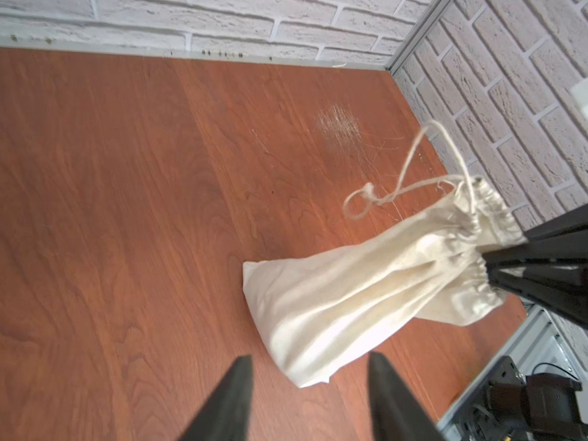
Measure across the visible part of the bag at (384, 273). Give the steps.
True span ≈ 20.4 cm
Edges: (273, 359), (494, 190)
Span in the image = √((494 − 273)² + (359 − 190)²) = 278 px
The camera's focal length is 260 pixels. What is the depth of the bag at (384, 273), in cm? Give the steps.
Depth = focal length × true span ÷ span in the image = 260 × 20.4 ÷ 278 = 19.1 cm
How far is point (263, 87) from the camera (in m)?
0.532
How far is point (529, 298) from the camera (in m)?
0.173
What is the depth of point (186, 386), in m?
0.302
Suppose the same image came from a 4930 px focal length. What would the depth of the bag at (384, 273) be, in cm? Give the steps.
Depth = focal length × true span ÷ span in the image = 4930 × 20.4 ÷ 278 = 361.8 cm
